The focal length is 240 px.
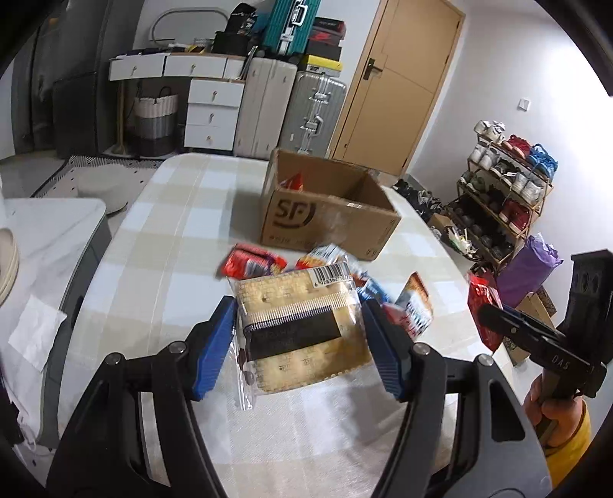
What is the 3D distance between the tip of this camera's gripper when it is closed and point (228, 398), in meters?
0.151

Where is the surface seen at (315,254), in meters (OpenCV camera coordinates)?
(0.021, 0.015, 0.306)

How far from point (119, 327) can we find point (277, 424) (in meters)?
0.201

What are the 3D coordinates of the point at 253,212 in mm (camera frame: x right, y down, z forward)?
(-87, -59, 435)

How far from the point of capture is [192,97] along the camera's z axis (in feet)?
3.833

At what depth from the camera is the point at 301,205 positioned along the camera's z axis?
1.105 feet

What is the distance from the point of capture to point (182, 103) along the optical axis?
1314 mm

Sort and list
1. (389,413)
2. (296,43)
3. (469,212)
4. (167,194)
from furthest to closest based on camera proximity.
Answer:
(469,212) → (296,43) → (167,194) → (389,413)

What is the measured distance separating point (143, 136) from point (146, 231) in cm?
142.9

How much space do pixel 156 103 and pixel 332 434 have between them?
5.636ft

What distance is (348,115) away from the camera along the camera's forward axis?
1975 millimetres

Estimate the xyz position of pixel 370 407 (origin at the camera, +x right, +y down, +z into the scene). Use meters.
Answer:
(0.081, 0.190, 0.215)

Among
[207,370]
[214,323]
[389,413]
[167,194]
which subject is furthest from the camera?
[167,194]

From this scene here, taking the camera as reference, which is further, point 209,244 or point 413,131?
point 413,131

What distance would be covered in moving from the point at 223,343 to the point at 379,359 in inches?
2.69

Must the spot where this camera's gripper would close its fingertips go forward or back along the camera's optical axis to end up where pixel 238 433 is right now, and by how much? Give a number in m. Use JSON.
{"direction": "forward", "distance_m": 0.033}

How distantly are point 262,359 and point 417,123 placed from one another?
2773mm

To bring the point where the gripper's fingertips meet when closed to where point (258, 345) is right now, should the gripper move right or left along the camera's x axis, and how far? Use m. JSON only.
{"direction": "left", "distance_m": 0.020}

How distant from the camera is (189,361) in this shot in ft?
0.230

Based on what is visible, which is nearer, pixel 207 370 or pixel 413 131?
pixel 207 370

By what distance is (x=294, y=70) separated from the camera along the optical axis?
3.959 feet

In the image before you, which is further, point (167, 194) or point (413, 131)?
point (413, 131)

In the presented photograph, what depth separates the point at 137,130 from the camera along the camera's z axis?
1215 mm

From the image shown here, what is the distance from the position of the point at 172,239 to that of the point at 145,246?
46mm

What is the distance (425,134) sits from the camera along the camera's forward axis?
2.229 meters

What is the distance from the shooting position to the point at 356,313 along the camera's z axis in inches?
4.69

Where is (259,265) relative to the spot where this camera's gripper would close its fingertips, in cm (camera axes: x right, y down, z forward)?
(-5.2, -0.7, 16.7)
